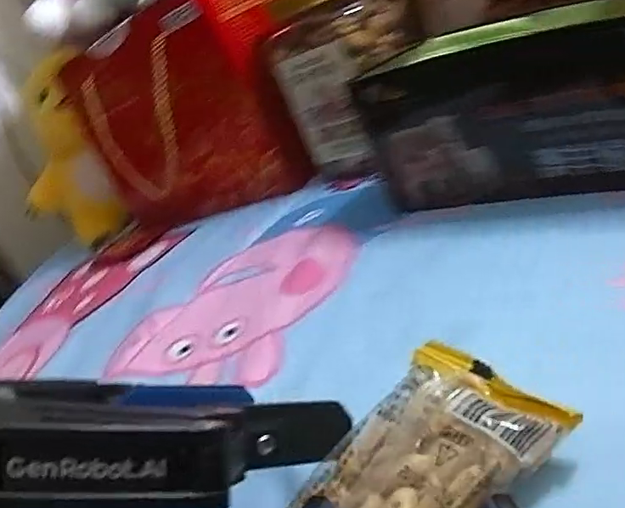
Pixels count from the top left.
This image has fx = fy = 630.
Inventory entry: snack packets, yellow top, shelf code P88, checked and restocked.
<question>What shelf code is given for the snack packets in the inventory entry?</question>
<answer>The shelf code given is P88.</answer>
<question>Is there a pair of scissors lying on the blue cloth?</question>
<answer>No, there are no scissors on the blue cloth.</answer>
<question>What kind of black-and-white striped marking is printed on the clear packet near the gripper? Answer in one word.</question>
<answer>Barcode</answer>
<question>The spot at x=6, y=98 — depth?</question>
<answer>84.5 cm</answer>
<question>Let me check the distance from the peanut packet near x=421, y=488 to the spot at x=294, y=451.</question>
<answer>3.8 cm</answer>
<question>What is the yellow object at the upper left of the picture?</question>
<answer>It is a yellow plush toy.</answer>
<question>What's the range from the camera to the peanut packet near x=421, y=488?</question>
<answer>13.2 cm</answer>
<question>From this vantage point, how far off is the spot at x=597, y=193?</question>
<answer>28.5 cm</answer>
